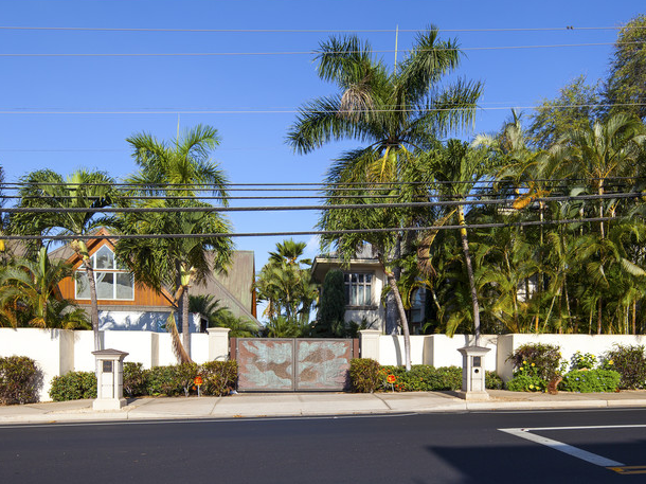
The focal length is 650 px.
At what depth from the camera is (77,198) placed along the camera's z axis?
17.0m

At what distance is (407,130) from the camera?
65.4 feet

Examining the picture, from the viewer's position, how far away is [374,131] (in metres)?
19.8

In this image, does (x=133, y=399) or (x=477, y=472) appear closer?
(x=477, y=472)

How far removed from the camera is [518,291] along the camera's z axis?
67.6 ft

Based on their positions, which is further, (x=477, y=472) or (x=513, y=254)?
(x=513, y=254)

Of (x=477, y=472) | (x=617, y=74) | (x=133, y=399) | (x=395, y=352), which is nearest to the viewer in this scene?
(x=477, y=472)

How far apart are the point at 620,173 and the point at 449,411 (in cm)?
917

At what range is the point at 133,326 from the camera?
29.2 m

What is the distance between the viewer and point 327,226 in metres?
18.7

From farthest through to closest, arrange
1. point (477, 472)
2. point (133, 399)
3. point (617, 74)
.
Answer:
point (617, 74) > point (133, 399) > point (477, 472)

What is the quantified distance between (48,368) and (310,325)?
18924mm

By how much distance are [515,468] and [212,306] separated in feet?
79.6

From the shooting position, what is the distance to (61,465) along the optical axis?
9098 mm

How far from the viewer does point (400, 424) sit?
1268 centimetres

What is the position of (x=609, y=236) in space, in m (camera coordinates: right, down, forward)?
(7.99, -0.15, 17.95)

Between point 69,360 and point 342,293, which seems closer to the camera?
point 69,360

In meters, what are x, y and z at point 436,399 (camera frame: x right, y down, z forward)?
(2.89, 4.00, 16.35)

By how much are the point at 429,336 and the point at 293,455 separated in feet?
37.1

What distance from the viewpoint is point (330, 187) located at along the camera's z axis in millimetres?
16363

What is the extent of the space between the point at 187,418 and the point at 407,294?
9.63 m

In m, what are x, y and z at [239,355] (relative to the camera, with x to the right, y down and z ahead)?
(-2.42, 3.31, 19.08)

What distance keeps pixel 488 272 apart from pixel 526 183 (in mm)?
2673
